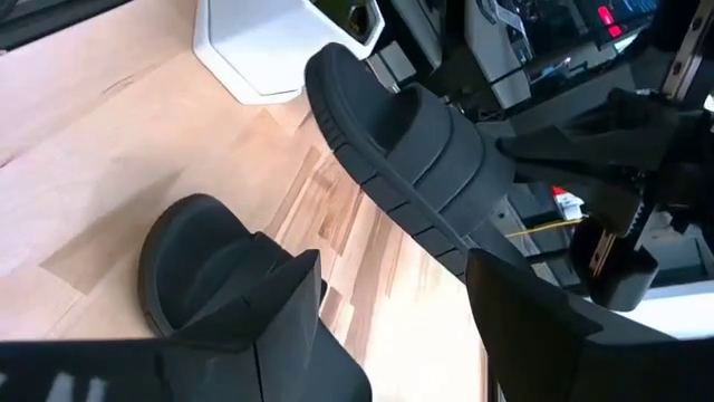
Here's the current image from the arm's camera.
The distance from the camera to the surface at (305, 220) is 396 millimetres.
The estimated distance from the surface at (152, 42) to the surface at (125, 323) is 232 millimetres.
The surface at (144, 56) has a depth from the camera of 300 millimetres.
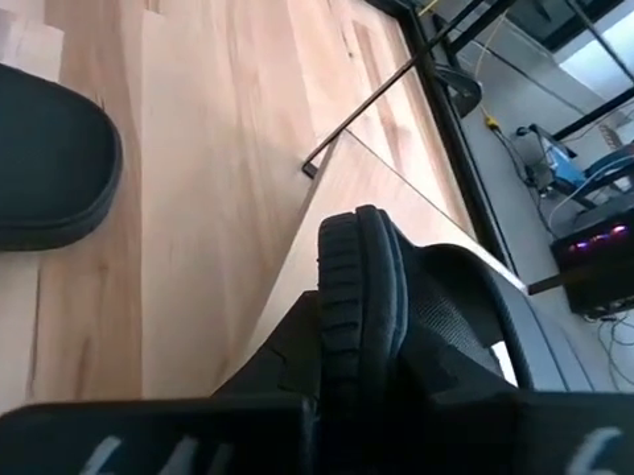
The distance from the camera to the surface at (112, 160) is 194 millimetres.
The estimated distance from the surface at (460, 165) to the surface at (268, 189) is 263 millimetres.
The surface at (460, 165) has a depth from the camera of 468 millimetres.
